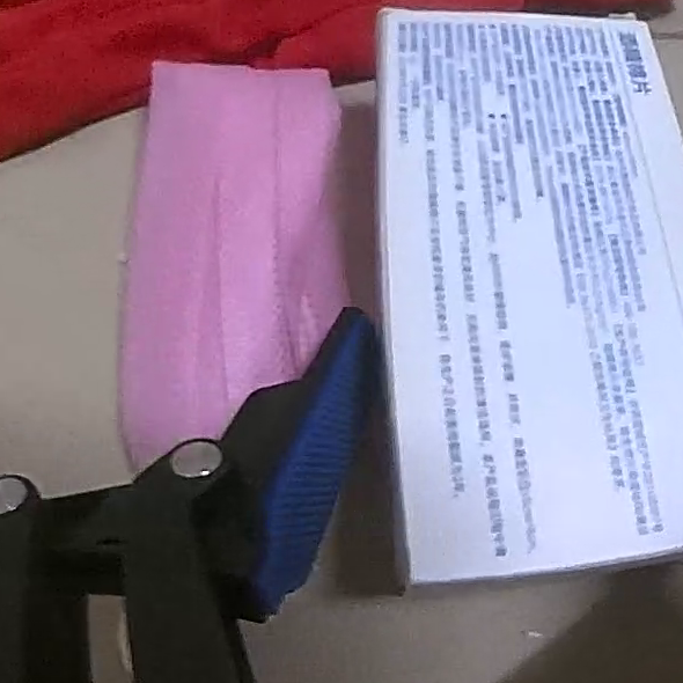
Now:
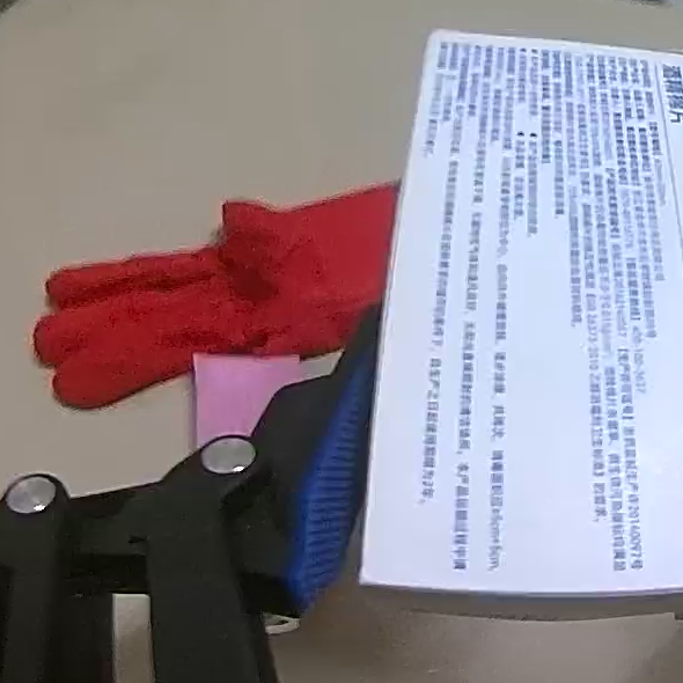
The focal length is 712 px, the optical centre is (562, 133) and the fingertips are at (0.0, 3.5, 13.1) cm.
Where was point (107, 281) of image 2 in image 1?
out of view
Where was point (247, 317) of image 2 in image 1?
[250, 12]
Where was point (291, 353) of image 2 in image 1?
[310, 69]
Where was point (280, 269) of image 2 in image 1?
out of view
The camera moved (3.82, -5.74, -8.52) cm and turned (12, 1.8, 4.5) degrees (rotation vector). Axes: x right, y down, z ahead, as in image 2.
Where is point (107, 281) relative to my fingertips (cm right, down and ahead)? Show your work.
In image 1: out of view, so can't triangulate
Depth by eye ≈ 22.8 cm
Right of the camera ≈ -17.5 cm
Down from the camera ≈ 5.7 cm
From the fingertips = (right, down, depth) − fingertips = (-17.5, 5.7, 22.8) − (0.0, 3.5, 13.1) = (-17.5, 2.2, 9.7) cm
Between the fingers? no
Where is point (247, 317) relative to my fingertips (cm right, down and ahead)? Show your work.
In image 1: (250, 12)
Lens distortion: too large to triangulate
Depth by eye ≈ 23.4 cm
Right of the camera ≈ -11.4 cm
Down from the camera ≈ 6.7 cm
From the fingertips = (right, down, depth) − fingertips = (-11.4, 6.7, 23.4) − (0.0, 3.5, 13.1) = (-11.4, 3.2, 10.3) cm
Between the fingers? no
